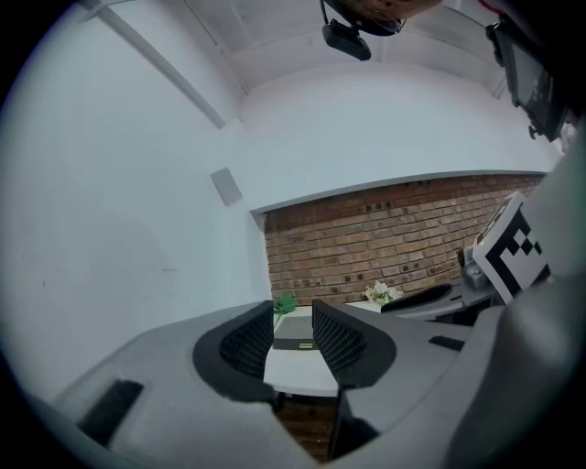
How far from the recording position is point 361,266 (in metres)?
0.772

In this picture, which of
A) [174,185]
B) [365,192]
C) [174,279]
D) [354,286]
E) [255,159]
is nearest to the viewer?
[174,279]

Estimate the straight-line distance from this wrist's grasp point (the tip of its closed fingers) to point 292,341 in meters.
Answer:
0.406

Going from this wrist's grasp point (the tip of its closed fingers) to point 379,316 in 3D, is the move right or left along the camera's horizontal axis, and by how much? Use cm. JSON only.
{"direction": "right", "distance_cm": 4.4}

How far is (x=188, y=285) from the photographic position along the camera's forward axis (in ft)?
1.660

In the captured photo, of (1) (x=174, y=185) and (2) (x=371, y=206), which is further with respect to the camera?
(2) (x=371, y=206)

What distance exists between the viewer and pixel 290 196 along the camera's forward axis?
0.808m

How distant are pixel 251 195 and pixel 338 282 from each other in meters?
0.790

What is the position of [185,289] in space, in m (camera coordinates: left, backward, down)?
(0.472, -0.486, 0.248)

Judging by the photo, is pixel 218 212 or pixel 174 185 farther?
pixel 218 212

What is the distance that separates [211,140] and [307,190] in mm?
782

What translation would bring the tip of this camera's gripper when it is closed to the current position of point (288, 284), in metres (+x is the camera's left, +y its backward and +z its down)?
(0.040, -0.765, 0.284)

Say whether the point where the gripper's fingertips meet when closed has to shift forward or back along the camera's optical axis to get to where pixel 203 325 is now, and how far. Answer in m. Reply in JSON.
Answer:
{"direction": "back", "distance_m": 0.047}

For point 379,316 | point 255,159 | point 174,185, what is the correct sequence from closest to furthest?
point 379,316 < point 174,185 < point 255,159

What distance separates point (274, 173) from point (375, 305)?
98.6cm

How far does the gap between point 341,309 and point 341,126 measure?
109.2 centimetres

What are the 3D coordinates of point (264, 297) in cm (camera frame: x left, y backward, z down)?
(18.7, -81.6, 40.5)

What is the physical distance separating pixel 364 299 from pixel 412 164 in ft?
2.845

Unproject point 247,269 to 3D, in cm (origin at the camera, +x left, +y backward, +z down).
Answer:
(26.1, -74.7, 20.8)

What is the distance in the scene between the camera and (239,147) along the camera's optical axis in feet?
2.858

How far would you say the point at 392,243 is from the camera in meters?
0.740

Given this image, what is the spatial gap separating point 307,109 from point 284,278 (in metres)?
1.316

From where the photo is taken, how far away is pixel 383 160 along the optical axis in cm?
68.1

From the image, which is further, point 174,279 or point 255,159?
point 255,159

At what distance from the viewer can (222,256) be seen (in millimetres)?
761

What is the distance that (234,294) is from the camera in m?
0.740

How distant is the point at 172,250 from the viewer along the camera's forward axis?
1.554 ft
